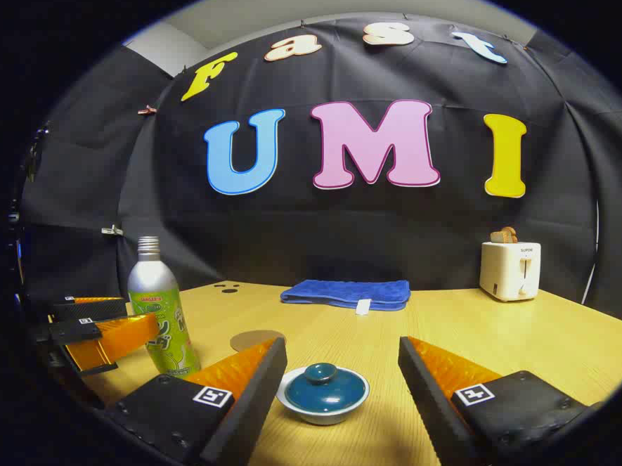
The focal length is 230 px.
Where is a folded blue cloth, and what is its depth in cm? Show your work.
Position in the image: (346, 293)
Edges: (280, 295), (410, 296)
Span in the image = sqrt((410 - 280)**2 + (296 - 295)**2) = 130 px
Real span ~ 37.5 cm
Depth = focal length * real span / span in the image = 230 * 37.5 / 130 = 66.3 cm
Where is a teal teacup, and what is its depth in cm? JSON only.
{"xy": [323, 393], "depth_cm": 13.8}
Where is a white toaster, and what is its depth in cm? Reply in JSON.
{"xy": [510, 270], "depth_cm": 45.5}
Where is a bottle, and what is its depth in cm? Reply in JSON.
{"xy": [161, 308], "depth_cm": 16.9}
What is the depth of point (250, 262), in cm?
83.0
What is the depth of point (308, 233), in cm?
75.0
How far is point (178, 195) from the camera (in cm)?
80.4
